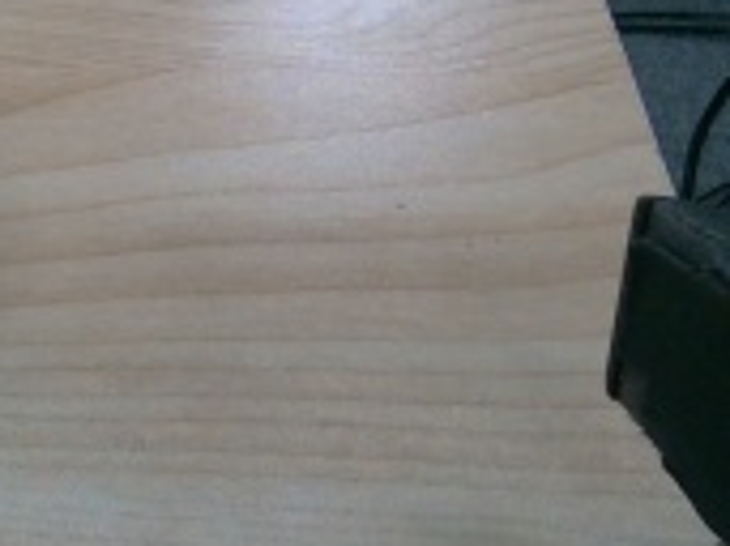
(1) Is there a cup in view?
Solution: No, there isn't.
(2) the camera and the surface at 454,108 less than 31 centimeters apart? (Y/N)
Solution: Y
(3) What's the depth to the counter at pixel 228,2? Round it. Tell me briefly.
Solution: Relative to the camera, the counter at pixel 228,2 sits at a depth of 19 centimeters.
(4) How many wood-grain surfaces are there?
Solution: Just one.
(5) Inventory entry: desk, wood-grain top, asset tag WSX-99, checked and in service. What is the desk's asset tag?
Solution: The desk's asset tag is WSX-99.
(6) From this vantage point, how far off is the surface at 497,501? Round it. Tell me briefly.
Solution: From where the picture was taken, the surface at 497,501 is about 13 centimeters away.
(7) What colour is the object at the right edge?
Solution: The object at the right edge is black.
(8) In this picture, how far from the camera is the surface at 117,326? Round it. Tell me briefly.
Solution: The camera is separated from the surface at 117,326 by 14 centimeters.
